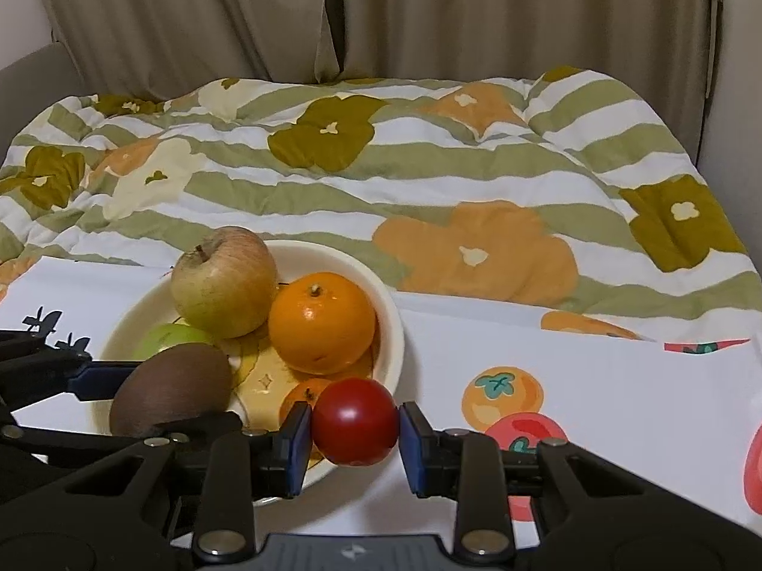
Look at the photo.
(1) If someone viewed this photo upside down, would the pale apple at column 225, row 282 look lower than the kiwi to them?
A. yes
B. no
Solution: A. yes
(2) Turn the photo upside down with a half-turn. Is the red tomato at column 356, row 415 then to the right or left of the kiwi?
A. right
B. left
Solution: B. left
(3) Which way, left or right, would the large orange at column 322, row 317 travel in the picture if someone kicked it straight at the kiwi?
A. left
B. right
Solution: A. left
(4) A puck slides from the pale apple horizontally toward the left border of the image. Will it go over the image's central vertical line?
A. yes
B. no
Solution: B. no
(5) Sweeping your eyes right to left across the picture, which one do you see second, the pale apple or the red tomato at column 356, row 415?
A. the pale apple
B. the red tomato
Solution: A. the pale apple
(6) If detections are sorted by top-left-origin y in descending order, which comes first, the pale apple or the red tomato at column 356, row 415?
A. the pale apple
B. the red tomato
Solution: B. the red tomato
